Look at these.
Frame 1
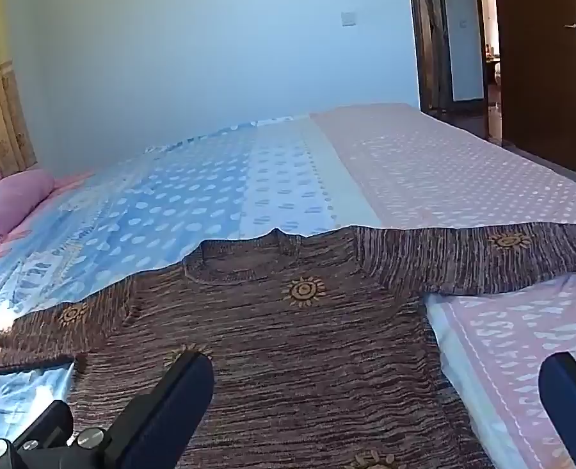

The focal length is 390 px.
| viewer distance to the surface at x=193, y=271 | 0.6 m |
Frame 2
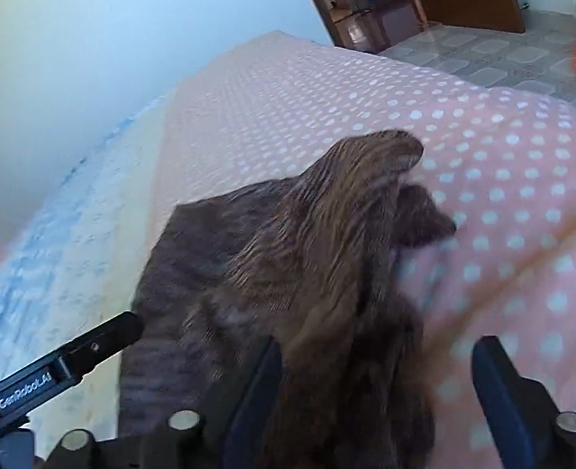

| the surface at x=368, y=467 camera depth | 0.1 m |
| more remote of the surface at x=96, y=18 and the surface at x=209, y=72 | the surface at x=96, y=18 |
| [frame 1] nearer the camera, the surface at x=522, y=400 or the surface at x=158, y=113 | the surface at x=522, y=400 |
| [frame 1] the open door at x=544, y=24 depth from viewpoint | 1.9 m |
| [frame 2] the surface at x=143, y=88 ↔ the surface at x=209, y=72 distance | 1.2 m |
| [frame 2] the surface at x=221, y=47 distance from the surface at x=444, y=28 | 1.5 m |
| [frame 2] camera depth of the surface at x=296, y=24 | 2.1 m |
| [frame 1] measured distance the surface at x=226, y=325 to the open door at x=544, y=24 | 2.6 m |
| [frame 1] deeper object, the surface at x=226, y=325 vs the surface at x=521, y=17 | the surface at x=521, y=17 |
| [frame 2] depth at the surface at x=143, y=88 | 2.1 m |
